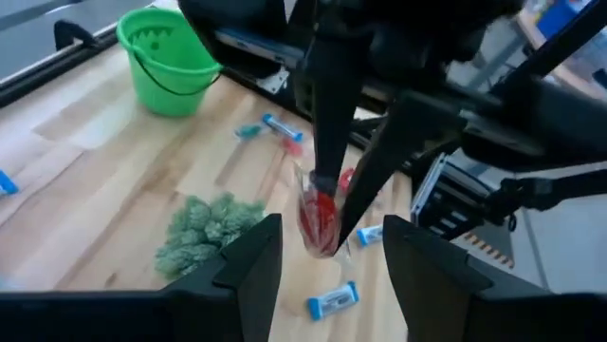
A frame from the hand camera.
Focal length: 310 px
ok so the surface at x=80, y=47 and the surface at x=314, y=191, which one is further away from the camera in this shot surface at x=80, y=47
Along the viewing direction, how far away is the surface at x=146, y=283 in inches? Just the number. 15.6
Tell me which of the surface at x=473, y=280 and the surface at x=415, y=89 is more distant from the lens. surface at x=415, y=89
What is the depth value of the surface at x=101, y=48 in inches? Just the number. 22.9
In this picture, how far from the camera is the surface at x=220, y=22 in inches? Just the number. 5.0
